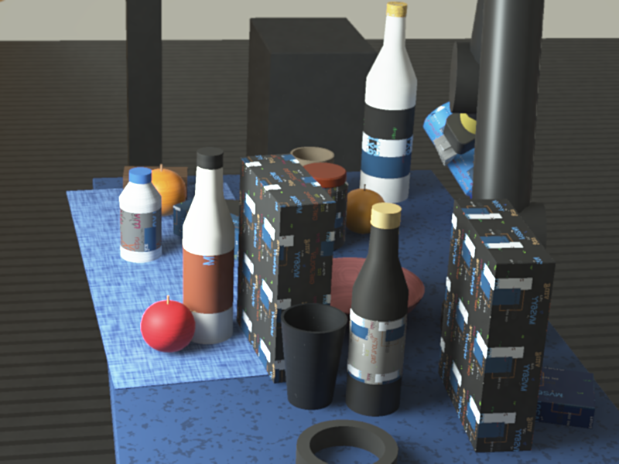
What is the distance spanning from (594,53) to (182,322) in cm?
511.1

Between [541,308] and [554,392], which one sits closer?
[541,308]

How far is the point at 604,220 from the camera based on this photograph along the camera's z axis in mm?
4218

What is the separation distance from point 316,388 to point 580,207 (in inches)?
121.82

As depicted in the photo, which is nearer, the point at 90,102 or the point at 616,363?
the point at 616,363

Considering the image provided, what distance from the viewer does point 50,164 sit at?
14.689 ft

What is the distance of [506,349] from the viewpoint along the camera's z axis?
50.05 inches

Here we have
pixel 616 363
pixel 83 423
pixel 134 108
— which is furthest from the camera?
pixel 134 108

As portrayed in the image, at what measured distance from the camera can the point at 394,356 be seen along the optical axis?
1351 millimetres

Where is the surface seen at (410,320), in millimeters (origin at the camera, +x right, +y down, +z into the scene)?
(126, 111, 1589)

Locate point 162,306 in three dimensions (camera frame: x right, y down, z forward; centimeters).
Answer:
(-16.9, 8.6, 146.3)

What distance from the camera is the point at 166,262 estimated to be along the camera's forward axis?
1.71m

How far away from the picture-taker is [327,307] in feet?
4.57

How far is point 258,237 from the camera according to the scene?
1.43 m

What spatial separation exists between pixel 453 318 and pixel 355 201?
44.2cm

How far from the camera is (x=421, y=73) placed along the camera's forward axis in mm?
5774

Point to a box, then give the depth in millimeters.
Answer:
(565,398), 1374 millimeters

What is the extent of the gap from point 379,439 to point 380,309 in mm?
134
